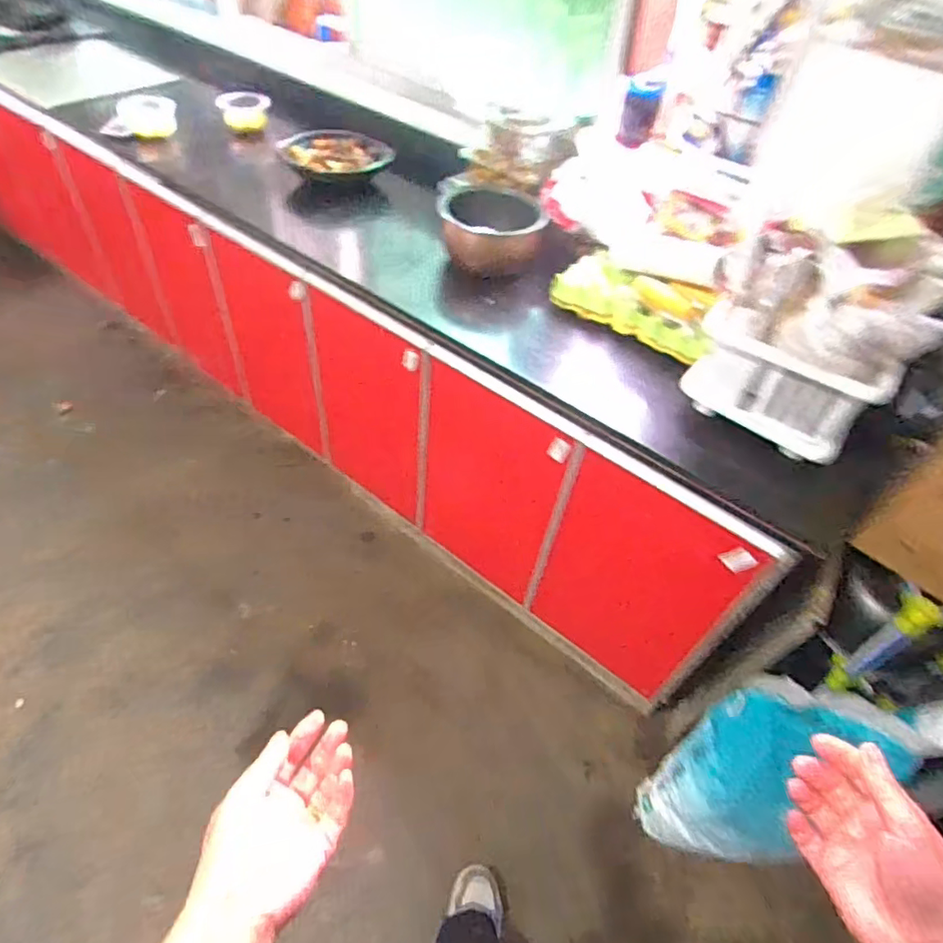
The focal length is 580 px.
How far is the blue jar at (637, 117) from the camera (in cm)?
131.3
